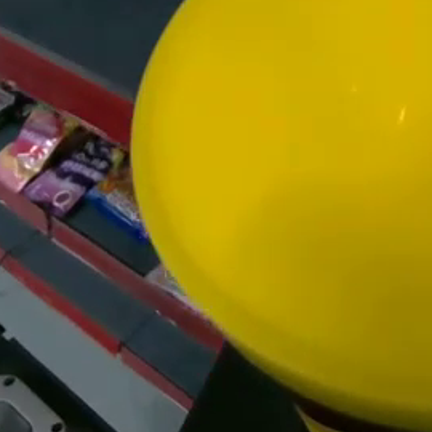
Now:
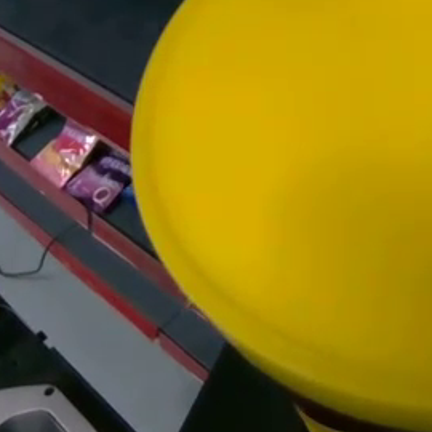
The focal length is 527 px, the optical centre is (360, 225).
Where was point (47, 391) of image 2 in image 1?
[6, 381]
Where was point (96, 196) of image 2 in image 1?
[57, 199]
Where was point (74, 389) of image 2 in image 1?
[37, 379]
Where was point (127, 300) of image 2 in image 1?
[86, 313]
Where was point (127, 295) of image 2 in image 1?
[86, 308]
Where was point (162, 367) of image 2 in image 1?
[124, 382]
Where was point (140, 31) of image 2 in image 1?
[112, 13]
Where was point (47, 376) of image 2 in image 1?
[6, 367]
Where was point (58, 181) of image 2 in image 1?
[15, 186]
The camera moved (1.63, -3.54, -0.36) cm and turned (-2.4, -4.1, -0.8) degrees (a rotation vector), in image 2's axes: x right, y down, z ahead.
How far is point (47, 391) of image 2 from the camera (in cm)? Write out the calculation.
Match in image 1: (6, 381)
Lens distortion: small
With the camera's turn undone = (6, 381) rotated by (2.4, 4.1, 0.8) degrees = (60, 347)
Shift in y = 347 - 391 = -44 px
Pixels from centre = 347 - 225 = 122 px
Depth = (focal length * move down - pixels from centre * move ahead) / shift = (527 * (-3.54) - 122 * (-0.36)) / (-44) = (-1865.58 - (-43.92)) / (-44) = -1821.66 / (-44) = 41.4 cm
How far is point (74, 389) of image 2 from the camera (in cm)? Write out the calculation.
Match in image 1: (37, 379)
Lens distortion: small
With the camera's turn undone = (37, 379) rotated by (2.4, 4.1, 0.8) degrees = (88, 346)
Shift in y = 346 - 389 = -43 px
Pixels from centre = 346 - 225 = 121 px
Depth = (focal length * move down - pixels from centre * move ahead) / shift = (527 * (-3.54) - 121 * (-0.36)) / (-43) = (-1865.58 - (-43.56)) / (-43) = -1822.02 / (-43) = 42.4 cm
